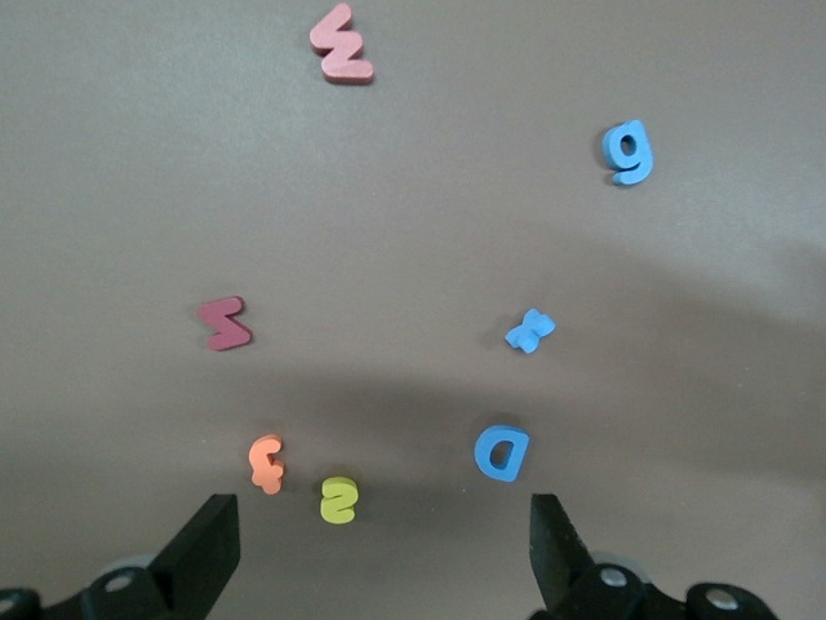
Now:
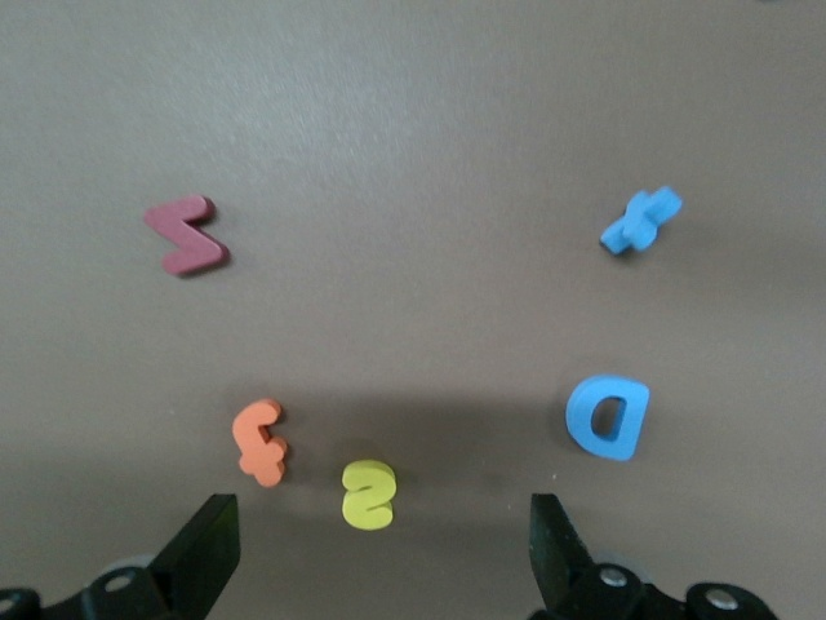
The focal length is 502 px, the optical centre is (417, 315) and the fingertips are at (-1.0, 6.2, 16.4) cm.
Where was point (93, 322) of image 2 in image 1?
[152, 380]
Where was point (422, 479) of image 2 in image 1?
[375, 491]
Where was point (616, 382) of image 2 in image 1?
[508, 431]
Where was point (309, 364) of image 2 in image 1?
[303, 412]
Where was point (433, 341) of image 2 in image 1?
[389, 398]
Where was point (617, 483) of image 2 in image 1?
[504, 497]
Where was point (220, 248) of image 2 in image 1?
[248, 334]
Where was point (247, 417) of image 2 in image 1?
[259, 448]
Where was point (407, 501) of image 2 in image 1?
[364, 505]
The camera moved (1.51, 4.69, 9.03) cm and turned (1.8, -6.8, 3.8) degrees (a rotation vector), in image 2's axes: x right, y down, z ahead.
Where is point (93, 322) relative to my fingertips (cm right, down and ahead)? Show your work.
In image 1: (152, 380)
Lens distortion: small
With the camera's turn undone = (152, 380) rotated by (-1.8, 6.8, -3.8) degrees = (228, 407)
Disparity in x = 228 - 93 = 135 px
Pixels from centre = 228 - 417 = -189 px
Depth = (focal length · move right - pixels from centre · move ahead) / disparity = (502 · 1.51 - (-189) · 9.03) / 135 = (758.02 - (-1706.67)) / 135 = 2464.69 / 135 = 18.3 cm
Right of the camera = (x - centre x) · depth / focal length = (93 - 417) · 18.3 / 502 = -11.8 cm
Down from the camera = (y - centre y) · depth / focal length = (322 - 315) · 18.3 / 502 = 0.3 cm
From the fingertips = (right, down, depth) - fingertips = (-11.8, 0.3, 18.3) - (-1.0, 6.2, 16.4) = (-10.8, -5.9, 1.9) cm
Would the fingertips close on that exact spot? no
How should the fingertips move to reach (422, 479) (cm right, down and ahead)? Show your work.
In image 1: (375, 491)
Lens distortion: small
With the camera's turn undone = (375, 491) rotated by (-1.8, 6.8, -3.8) degrees = (447, 509)
Disparity in y = 509 - 479 = 30 px
Pixels from centre = 509 - 315 = 194 px
Depth = (focal length · move down - pixels from centre · move ahead) / disparity = (502 · 4.69 - 194 · 9.03) / 30 = (2354.38 - 1751.82) / 30 = 602.56 / 30 = 20.1 cm
Right of the camera = (x - centre x) · depth / focal length = (422 - 417) · 20.1 / 502 = 0.2 cm
Down from the camera = (y - centre y) · depth / focal length = (479 - 315) · 20.1 / 502 = 6.6 cm
From the fingertips = (right, down, depth) - fingertips = (0.2, 6.6, 20.1) - (-1.0, 6.2, 16.4) = (1.2, 0.4, 3.7) cm
Would the fingertips close on that exact spot? no
